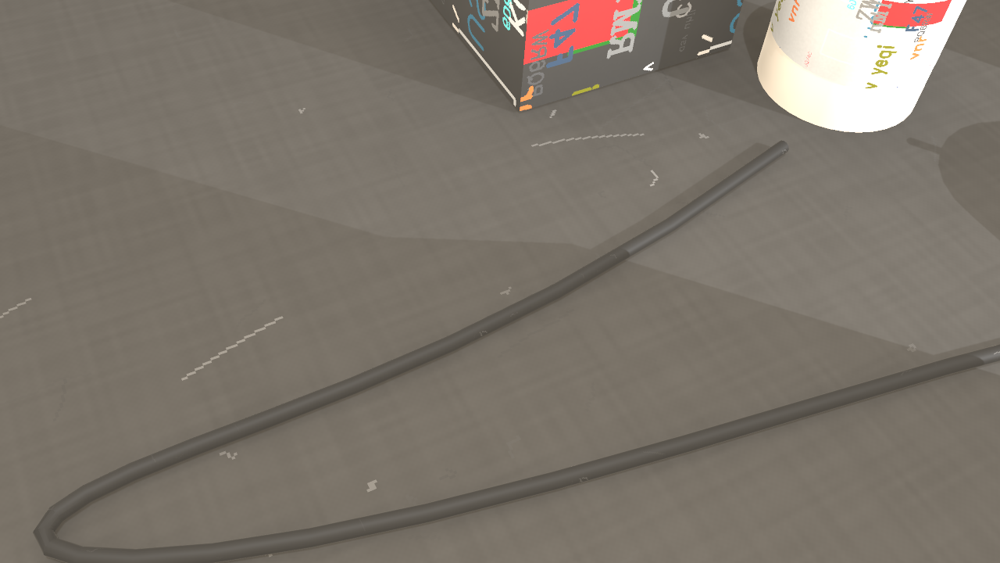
the spot at pixel [30, 46] camera depth (millimeters): 269
the spot at pixel [944, 12] depth (millimeters): 237
shallower of the spot at pixel [480, 156] and the spot at pixel [516, 461]: spot at pixel [516, 461]
the spot at pixel [169, 268] depth estimate (millimeters): 220
estimated 3D distance, the spot at pixel [533, 303] to the spot at pixel [30, 46] (millimeters): 165
range to the spot at pixel [533, 303] (millimeters): 214
